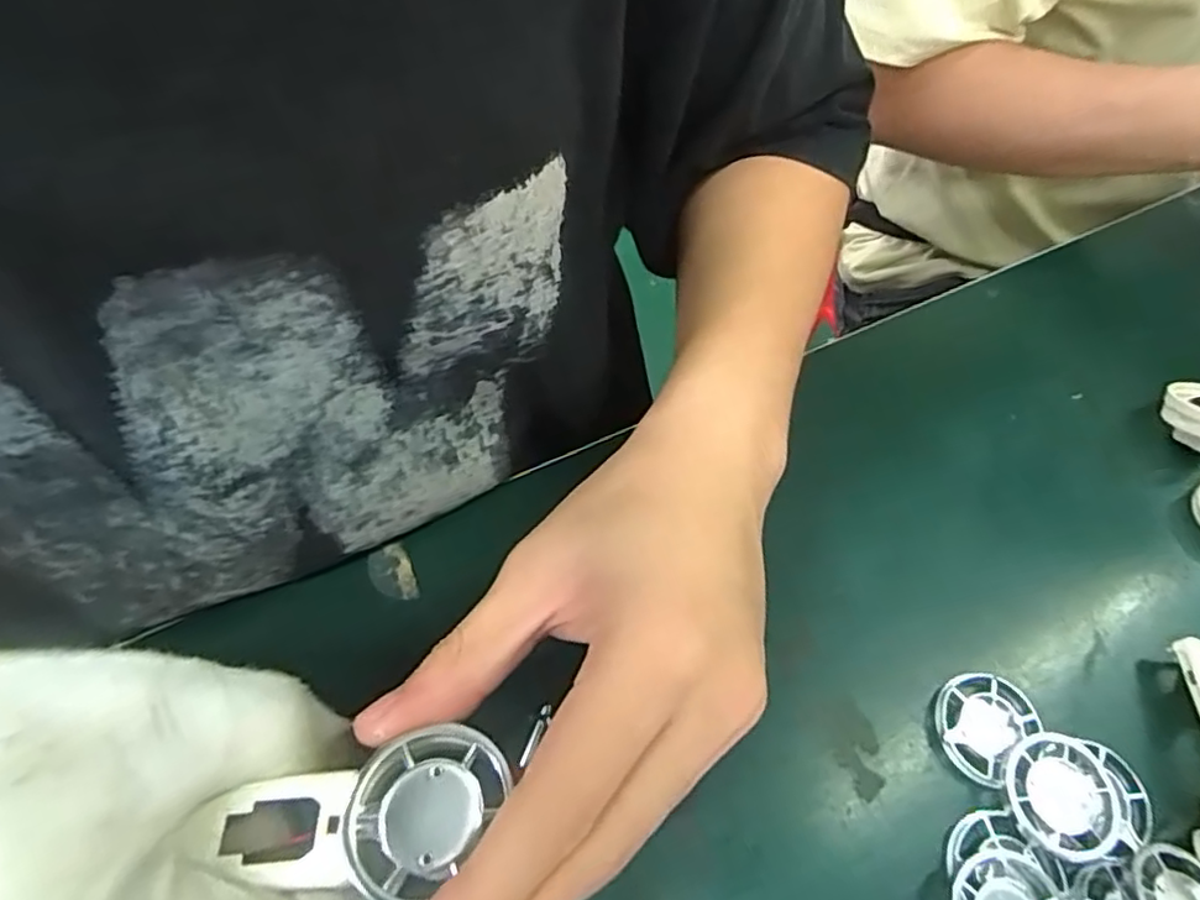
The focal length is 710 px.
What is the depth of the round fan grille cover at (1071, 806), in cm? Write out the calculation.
Endpoints: (1063, 735), (1064, 860)
True size: about 4.4 cm
Size in pixels = sqrt((1064 - 1063)^2 + (860 - 735)^2) = 125 px
Depth = focal length * true size / size in pixels = 710 * 4.4 / 125 = 25.0 cm
